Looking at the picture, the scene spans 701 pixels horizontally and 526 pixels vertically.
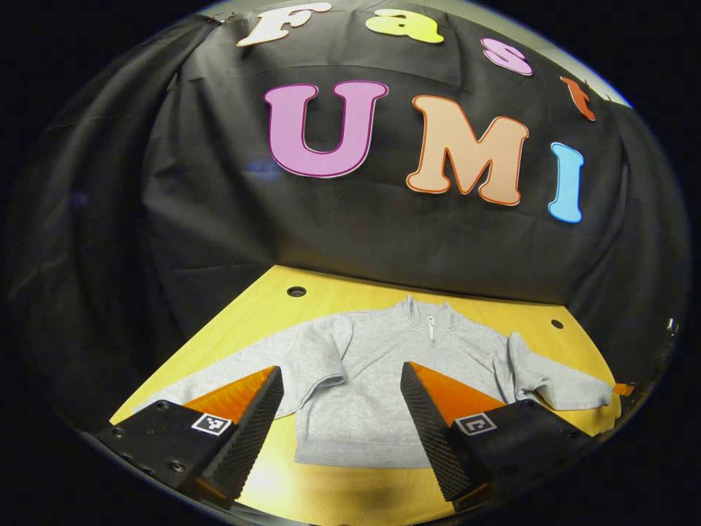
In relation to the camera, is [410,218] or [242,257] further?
[242,257]

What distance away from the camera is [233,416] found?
7.3cm

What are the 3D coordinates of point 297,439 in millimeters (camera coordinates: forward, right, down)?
(225, -70, 271)

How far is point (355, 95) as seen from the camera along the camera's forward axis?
0.408 meters

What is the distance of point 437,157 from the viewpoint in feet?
1.542

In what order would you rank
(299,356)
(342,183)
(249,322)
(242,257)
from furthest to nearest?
(242,257) > (342,183) > (249,322) > (299,356)

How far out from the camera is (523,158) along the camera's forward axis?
1.396ft

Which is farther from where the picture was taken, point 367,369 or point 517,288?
point 517,288

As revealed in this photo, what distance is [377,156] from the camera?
1.611 feet

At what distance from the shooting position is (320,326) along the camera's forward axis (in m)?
0.458

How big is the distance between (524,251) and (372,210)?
0.452 m

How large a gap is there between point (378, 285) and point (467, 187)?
38.9 cm

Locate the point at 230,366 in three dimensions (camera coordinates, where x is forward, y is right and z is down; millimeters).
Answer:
(337, -212, 207)

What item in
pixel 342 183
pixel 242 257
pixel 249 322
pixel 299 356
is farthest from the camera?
pixel 242 257

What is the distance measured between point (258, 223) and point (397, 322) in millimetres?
490

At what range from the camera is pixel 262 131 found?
50.2 centimetres

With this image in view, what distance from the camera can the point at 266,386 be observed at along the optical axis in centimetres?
10.7

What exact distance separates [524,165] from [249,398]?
71.9cm

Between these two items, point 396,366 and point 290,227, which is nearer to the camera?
point 396,366

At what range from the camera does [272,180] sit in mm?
569

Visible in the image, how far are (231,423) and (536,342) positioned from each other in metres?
0.676

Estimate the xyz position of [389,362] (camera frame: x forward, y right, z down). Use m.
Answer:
(0.391, 0.073, 0.208)

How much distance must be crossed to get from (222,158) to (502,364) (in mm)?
898
